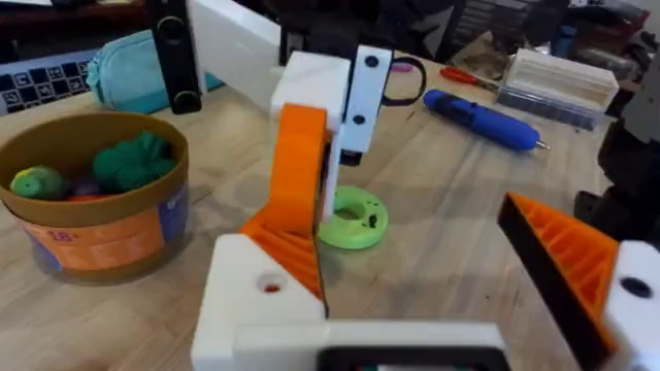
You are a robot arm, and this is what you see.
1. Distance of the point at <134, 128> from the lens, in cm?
37.2 centimeters
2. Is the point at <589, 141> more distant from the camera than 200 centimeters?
no
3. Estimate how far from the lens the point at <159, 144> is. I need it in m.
0.361 meters
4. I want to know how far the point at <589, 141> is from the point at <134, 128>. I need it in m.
0.748 meters
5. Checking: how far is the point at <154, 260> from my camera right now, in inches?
13.0 inches
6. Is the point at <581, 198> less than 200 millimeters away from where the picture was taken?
no
